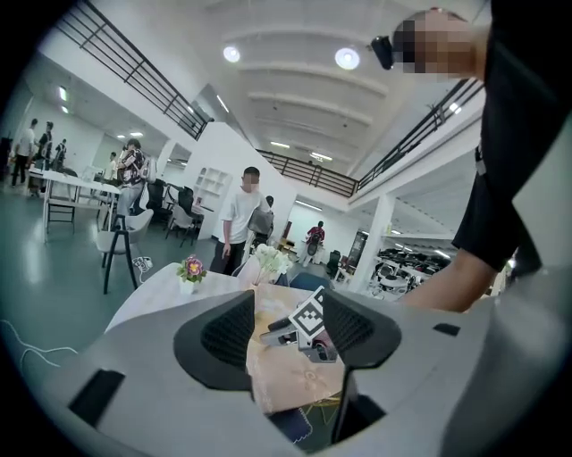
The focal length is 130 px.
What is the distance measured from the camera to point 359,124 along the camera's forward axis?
168.22 inches

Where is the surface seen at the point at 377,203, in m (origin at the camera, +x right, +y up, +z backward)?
(2.178, 0.595, -2.915)

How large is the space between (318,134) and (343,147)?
4.720ft

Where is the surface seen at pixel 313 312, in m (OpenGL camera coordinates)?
(0.046, -0.157, -0.221)

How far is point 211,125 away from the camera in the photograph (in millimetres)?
3605

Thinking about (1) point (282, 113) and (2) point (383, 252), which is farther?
(1) point (282, 113)

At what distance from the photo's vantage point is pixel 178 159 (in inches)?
178.44

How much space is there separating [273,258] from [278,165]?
5130 millimetres

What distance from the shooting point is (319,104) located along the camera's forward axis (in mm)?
4100

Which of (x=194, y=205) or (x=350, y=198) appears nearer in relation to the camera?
(x=194, y=205)

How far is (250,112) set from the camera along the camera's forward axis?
5204mm

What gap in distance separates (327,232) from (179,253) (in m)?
4.730

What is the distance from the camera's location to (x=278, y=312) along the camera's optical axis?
1.902ft

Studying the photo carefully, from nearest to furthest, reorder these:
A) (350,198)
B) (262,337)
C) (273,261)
(262,337) < (273,261) < (350,198)

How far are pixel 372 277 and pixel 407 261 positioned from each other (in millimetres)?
965

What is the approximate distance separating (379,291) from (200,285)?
81.57 inches

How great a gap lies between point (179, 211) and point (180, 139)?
302.6cm

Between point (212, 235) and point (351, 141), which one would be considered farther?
point (351, 141)

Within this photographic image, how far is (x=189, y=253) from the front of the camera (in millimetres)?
2103

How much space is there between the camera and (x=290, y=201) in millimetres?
3316

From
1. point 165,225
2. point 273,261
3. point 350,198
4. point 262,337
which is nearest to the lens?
point 262,337

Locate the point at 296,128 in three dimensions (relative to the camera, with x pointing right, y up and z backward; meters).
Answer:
(0.405, 4.954, -5.819)

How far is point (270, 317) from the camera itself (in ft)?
1.624
